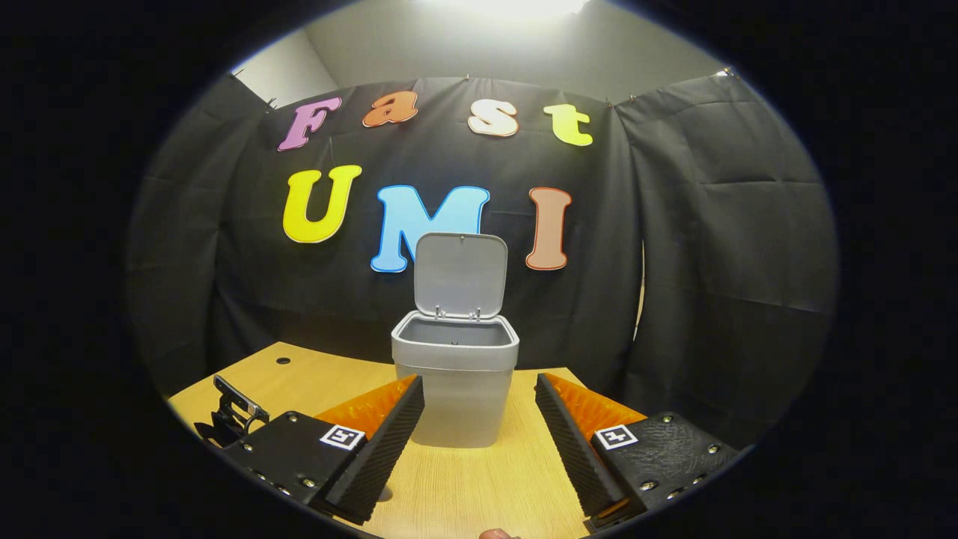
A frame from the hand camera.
From the gripper camera's point of view, where exactly is the lid? Please answer with x, y, z in mm using the axes x right, y down, z forward.
Answer:
(-41, -40, 468)
